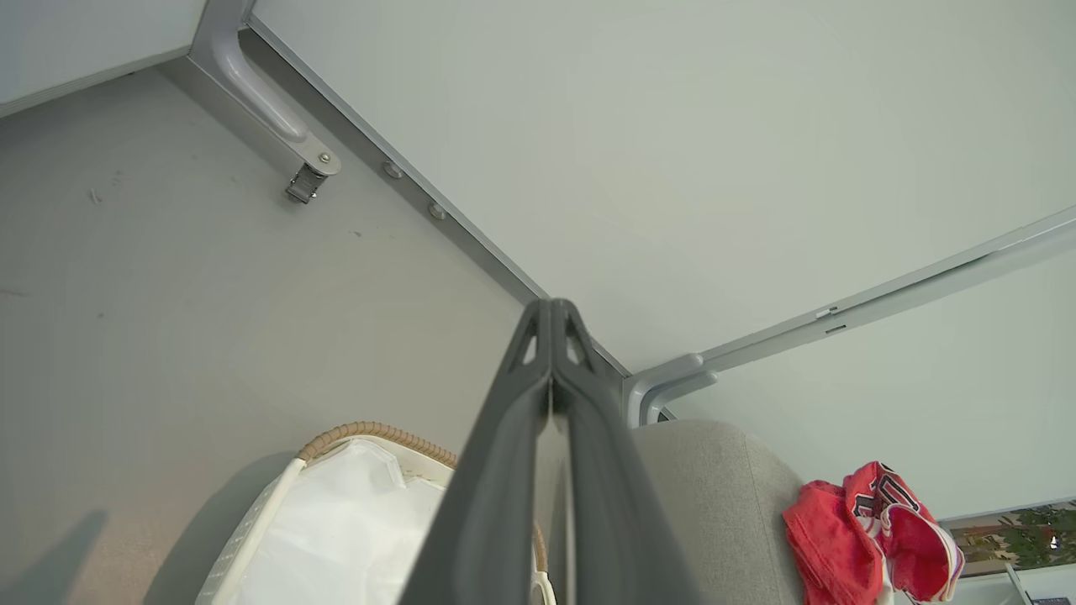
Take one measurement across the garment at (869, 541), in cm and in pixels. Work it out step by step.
True size ≈ 17.0 cm
Opposite edges: (796, 562), (935, 524)
Size in the image = √((935 − 796)² + (562 − 524)²) = 144 px
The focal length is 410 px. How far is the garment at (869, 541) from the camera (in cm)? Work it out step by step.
Depth = focal length × true size ÷ size in the image = 410 × 17.0 ÷ 144 = 48.4 cm
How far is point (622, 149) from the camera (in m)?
0.606
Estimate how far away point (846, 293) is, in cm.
70.2
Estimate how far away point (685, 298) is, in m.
0.763
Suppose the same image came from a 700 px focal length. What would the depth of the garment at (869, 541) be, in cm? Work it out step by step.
Depth = focal length × true size ÷ size in the image = 700 × 17.0 ÷ 144 = 82.6 cm
